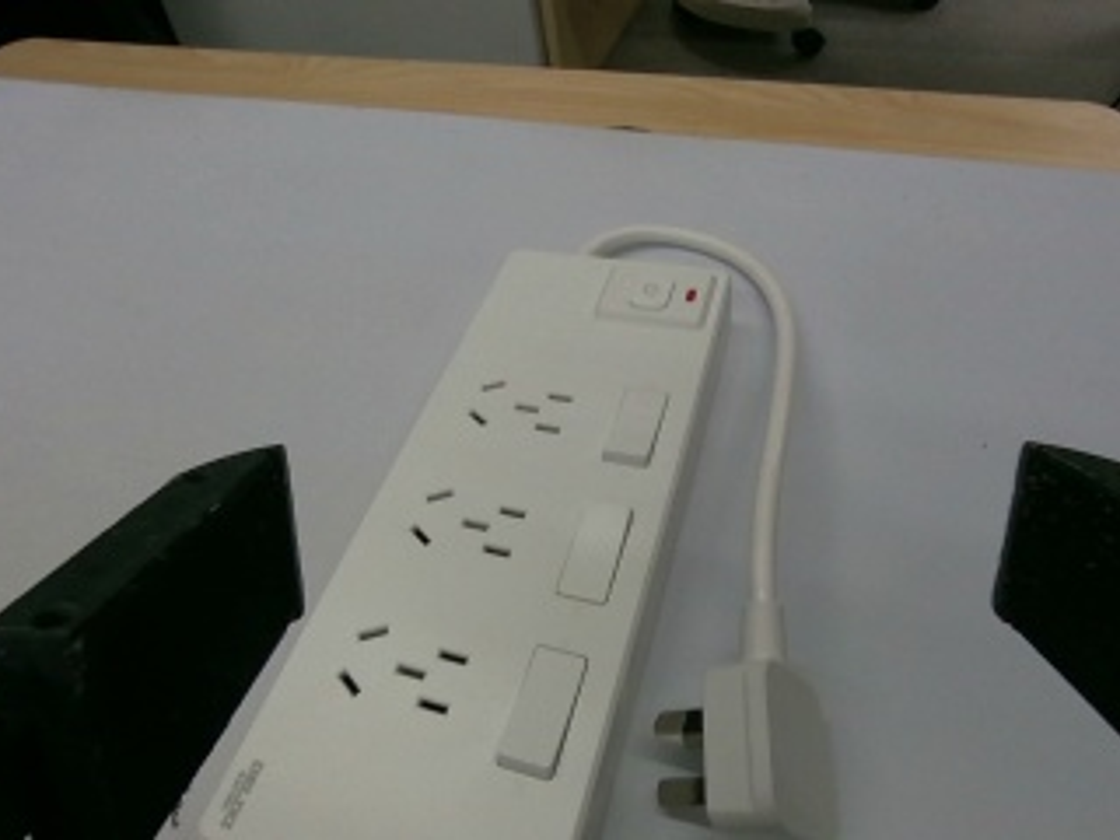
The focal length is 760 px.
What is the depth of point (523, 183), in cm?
36.3
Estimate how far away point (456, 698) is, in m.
0.184
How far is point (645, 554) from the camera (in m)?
0.203
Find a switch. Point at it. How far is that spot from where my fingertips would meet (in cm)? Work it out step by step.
Where the fingertips would meet: pixel (639, 463), depth ≈ 11.2 cm
Switch: pixel (533, 740), depth ≈ 17.4 cm
Ahead = object depth − fingertip depth = 17.4 − 11.2 = 6.2 cm
Right of the fingertips ≈ -1.9 cm
Down from the fingertips ≈ 6.7 cm
Distance = √(ahead² + right² + down²) = √(6.2² + (-1.9)² + 6.7²) = 9.3 cm
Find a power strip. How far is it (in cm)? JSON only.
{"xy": [435, 733], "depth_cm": 17.9}
